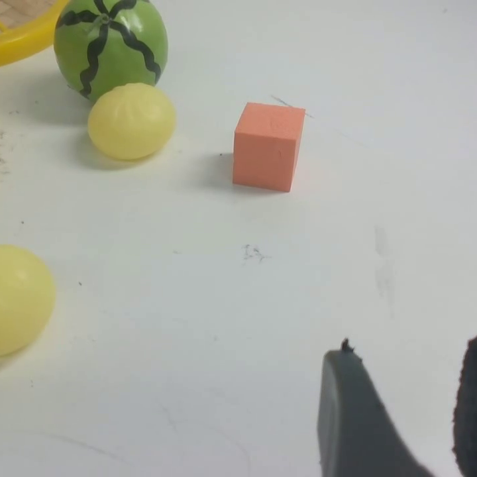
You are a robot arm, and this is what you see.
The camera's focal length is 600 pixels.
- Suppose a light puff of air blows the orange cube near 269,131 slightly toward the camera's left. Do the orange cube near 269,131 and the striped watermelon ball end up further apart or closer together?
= closer together
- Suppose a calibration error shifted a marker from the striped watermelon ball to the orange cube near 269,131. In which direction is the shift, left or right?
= right
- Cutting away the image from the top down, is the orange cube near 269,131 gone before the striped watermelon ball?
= no
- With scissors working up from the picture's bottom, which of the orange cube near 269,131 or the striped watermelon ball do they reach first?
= the orange cube
